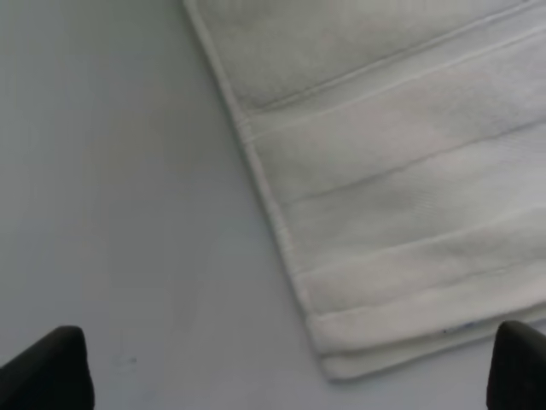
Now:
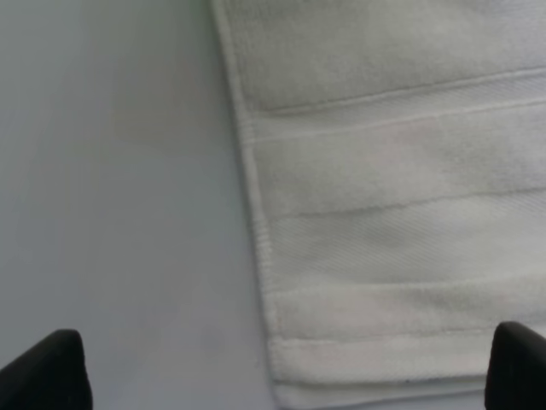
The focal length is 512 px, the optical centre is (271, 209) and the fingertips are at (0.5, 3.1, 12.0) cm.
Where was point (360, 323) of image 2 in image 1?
[386, 285]
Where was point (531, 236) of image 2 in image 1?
[532, 170]
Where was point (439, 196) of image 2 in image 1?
[436, 152]
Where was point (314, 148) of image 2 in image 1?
[309, 132]
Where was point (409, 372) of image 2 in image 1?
[443, 322]
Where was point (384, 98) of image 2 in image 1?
[366, 72]
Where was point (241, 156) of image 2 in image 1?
[245, 155]
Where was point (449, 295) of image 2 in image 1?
[465, 242]
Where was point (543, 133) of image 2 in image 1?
[523, 71]
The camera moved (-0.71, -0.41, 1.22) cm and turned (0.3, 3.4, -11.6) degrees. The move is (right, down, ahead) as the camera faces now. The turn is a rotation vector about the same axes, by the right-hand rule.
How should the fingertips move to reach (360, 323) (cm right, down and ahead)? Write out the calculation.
Match in image 1: (386, 285)
Lens distortion: small
Corrected for the turn = (386, 285) rotated by (-0.3, -3.4, 11.6) degrees = (337, 305)
Shift in x = 337 - 360 = -23 px
Pixels from centre = 337 - 271 = 66 px
Depth = (focal length * move right - pixels from centre * move ahead) / shift = (512 * (-0.71) - 66 * 1.22) / (-23) = (-363.52 - 80.52) / (-23) = -444.04 / (-23) = 19.3 cm
Right of the camera = (x - centre x) * depth / focal length = (360 - 271) * 19.3 / 512 = 3.4 cm
Down from the camera = (y - centre y) * depth / focal length = (323 - 209) * 19.3 / 512 = 4.3 cm
From the fingertips = (right, down, depth) - fingertips = (3.4, 4.3, 19.3) - (0.5, 3.1, 12.0) = (2.9, 1.2, 7.3) cm
Would the fingertips close on that exact spot? no
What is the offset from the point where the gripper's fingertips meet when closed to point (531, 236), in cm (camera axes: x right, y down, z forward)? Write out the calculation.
Match in image 1: (532, 170)
Lens distortion: small
Corrected for the turn = (532, 170) rotated by (-0.3, -3.4, 11.6) degrees = (497, 222)
Shift in x = 497 - 531 = -34 px
Pixels from centre = 497 - 271 = 226 px
Depth = (focal length * move right - pixels from centre * move ahead) / shift = (512 * (-0.71) - 226 * 1.22) / (-34) = (-363.52 - 275.72) / (-34) = -639.24 / (-34) = 18.8 cm
Right of the camera = (x - centre x) * depth / focal length = (531 - 271) * 18.8 / 512 = 9.5 cm
Down from the camera = (y - centre y) * depth / focal length = (236 - 209) * 18.8 / 512 = 1.0 cm
From the fingertips = (right, down, depth) - fingertips = (9.5, 1.0, 18.8) - (0.5, 3.1, 12.0) = (9.0, -2.1, 6.8) cm
Would the fingertips close on that exact spot? no
